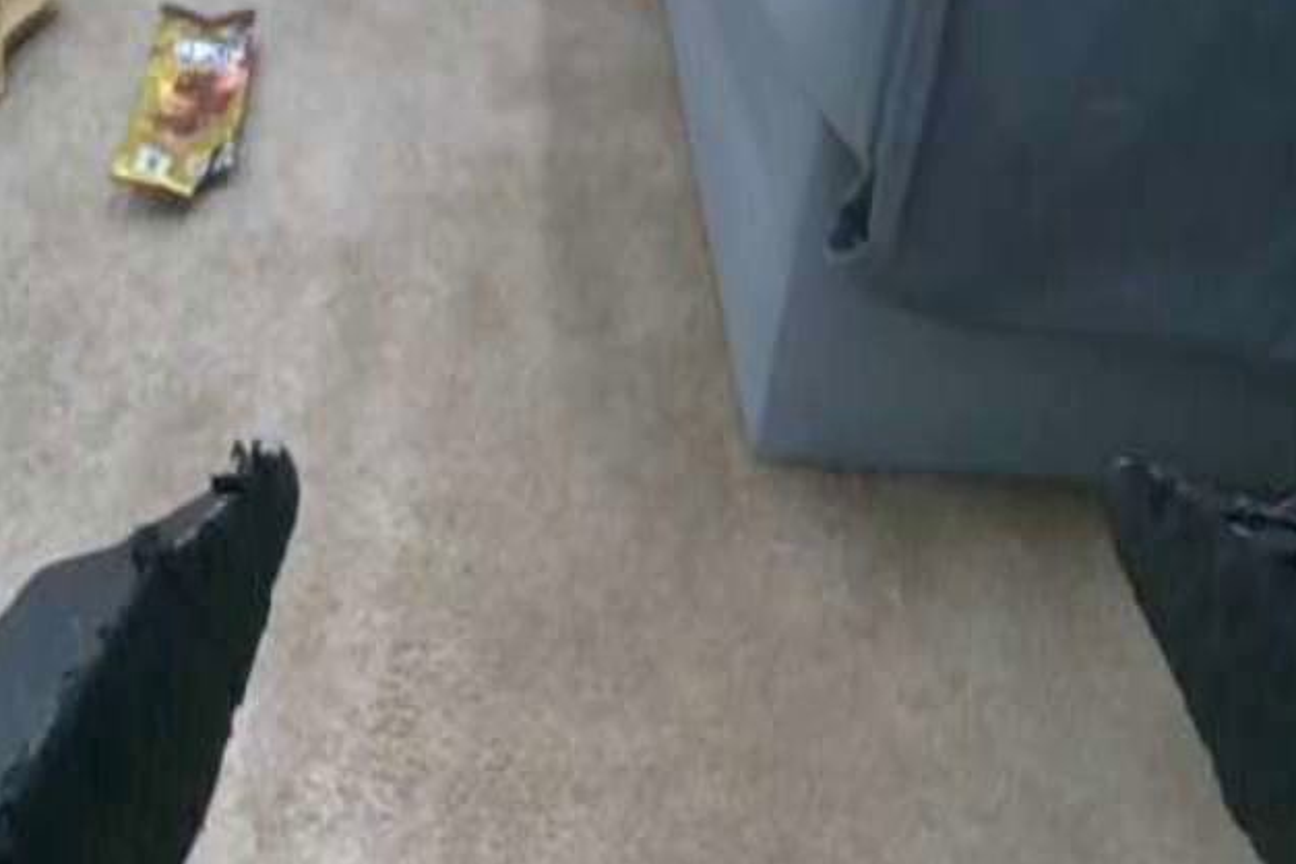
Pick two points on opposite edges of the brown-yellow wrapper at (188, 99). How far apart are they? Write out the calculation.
Actual size ~ 8.6 cm
Opposite edges: (140, 84), (246, 117)
Size in the image = sqrt((246 - 140)**2 + (117 - 84)**2) = 111 px
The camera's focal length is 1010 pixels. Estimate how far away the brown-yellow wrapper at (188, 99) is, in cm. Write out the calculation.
Depth = focal length * actual size / size in the image = 1010 * 8.6 / 111 = 78.3 cm
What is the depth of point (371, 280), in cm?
67.2
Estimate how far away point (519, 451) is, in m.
0.594
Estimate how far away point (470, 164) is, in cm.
77.0
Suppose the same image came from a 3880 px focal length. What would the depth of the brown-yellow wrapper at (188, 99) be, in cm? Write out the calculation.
Depth = focal length * actual size / size in the image = 3880 * 8.6 / 111 = 300.6 cm
